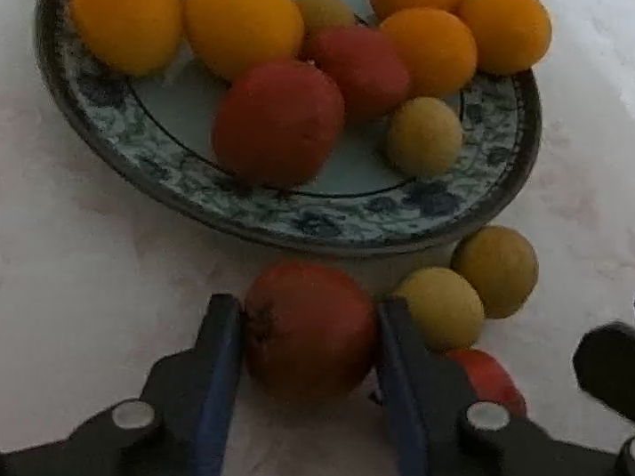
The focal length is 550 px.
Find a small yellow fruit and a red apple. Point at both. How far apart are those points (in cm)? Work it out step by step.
Small yellow fruit: pixel (495, 261), depth ≈ 13.7 cm
Red apple: pixel (313, 336), depth ≈ 10.9 cm
Difference in the image plane ≈ 5.0 cm
Depth difference = 13.7 − 10.9 = 2.8 cm
Straight-line distance = √(difference in the image plane² + depth difference²) = √(5.0² + 2.8²) = 5.7 cm
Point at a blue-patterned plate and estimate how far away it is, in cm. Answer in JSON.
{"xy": [149, 128], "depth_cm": 14.8}
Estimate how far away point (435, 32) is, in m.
0.169
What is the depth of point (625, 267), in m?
0.181
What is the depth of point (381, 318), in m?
0.113
